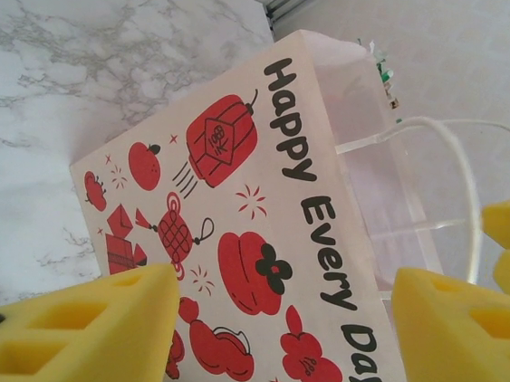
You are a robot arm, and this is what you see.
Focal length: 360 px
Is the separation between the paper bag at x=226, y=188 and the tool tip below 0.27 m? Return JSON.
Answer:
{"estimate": true}
